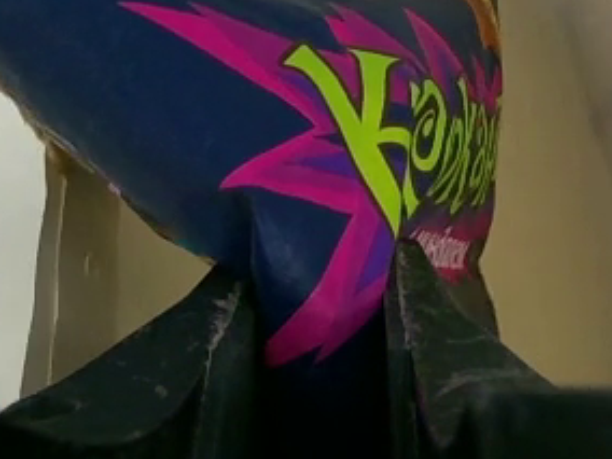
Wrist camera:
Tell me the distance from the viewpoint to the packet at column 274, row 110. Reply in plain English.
Seen from the camera, the packet at column 274, row 110 lies at a depth of 11.4 centimetres.
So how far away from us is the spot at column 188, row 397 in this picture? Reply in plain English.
The camera's distance to the spot at column 188, row 397 comes out to 7.9 centimetres.
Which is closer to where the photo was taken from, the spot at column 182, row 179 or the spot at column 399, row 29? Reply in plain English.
Between the spot at column 182, row 179 and the spot at column 399, row 29, the one closer to the camera is the spot at column 182, row 179.
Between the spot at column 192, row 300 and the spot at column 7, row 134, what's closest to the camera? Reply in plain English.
Of the spot at column 192, row 300 and the spot at column 7, row 134, the lower depth value goes to the spot at column 192, row 300.
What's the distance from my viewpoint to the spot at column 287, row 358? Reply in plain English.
The spot at column 287, row 358 appears at a camera distance of 10.2 centimetres.
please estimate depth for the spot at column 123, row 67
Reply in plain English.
From the viewpoint of this photo, the spot at column 123, row 67 is 11.0 centimetres away.
